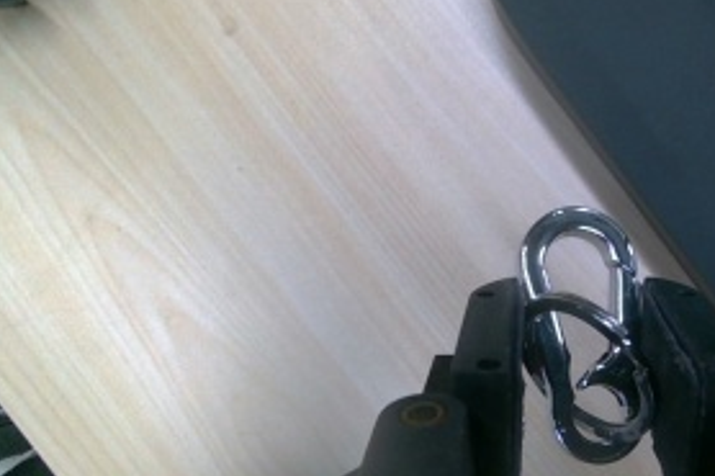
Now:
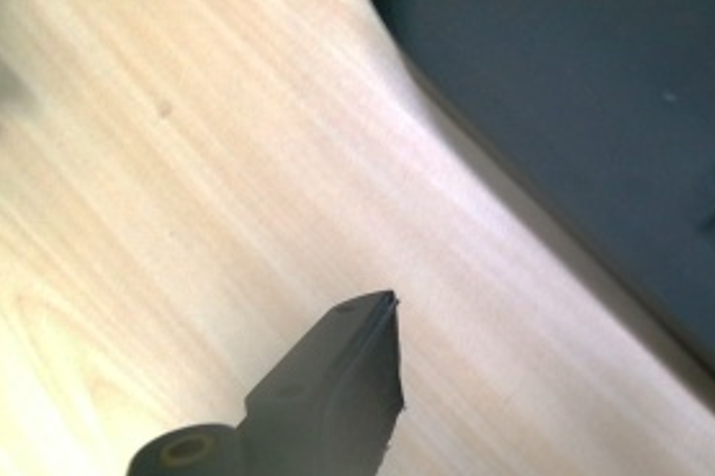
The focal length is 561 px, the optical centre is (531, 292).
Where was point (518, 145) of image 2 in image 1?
[609, 119]
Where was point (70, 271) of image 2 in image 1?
[138, 195]
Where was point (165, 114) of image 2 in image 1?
[231, 32]
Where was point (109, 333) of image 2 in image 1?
[179, 264]
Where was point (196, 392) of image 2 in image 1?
[267, 333]
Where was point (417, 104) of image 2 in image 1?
[506, 56]
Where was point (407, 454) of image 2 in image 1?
hidden
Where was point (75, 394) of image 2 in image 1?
[150, 320]
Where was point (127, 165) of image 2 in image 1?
[191, 87]
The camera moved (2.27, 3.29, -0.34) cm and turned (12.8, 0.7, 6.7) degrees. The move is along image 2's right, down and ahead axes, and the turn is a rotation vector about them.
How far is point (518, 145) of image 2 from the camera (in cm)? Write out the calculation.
In image 1: (609, 119)
Lens distortion: small
Without the rotation = (609, 119) rotated by (-12.8, -0.7, -6.7) degrees = (586, 242)
Shift in y = 242 - 145 = 97 px
Pixels from centre = 242 - 292 = -50 px
Depth = (focal length * move down - pixels from centre * move ahead) / shift = (561 * 3.29 - (-50) * (-0.34)) / 97 = (1845.69 - 17) / 97 = 1828.69 / 97 = 18.9 cm
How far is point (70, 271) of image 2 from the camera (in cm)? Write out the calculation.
In image 1: (138, 195)
Lens distortion: small
Without the rotation = (138, 195) rotated by (-12.8, -0.7, -6.7) degrees = (128, 368)
Shift in y = 368 - 271 = 97 px
Pixels from centre = 368 - 292 = 76 px
Depth = (focal length * move down - pixels from centre * move ahead) / shift = (561 * 3.29 - 76 * (-0.34)) / 97 = (1845.69 - (-25.84)) / 97 = 1871.53 / 97 = 19.3 cm
